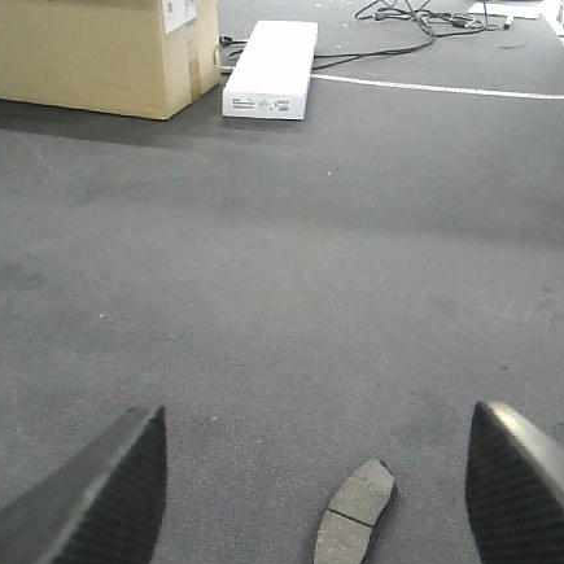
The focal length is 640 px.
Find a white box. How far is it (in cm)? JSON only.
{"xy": [267, 87], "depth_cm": 109.0}
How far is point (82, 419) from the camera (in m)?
0.495
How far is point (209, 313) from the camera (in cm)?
61.5
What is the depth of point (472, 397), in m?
0.529
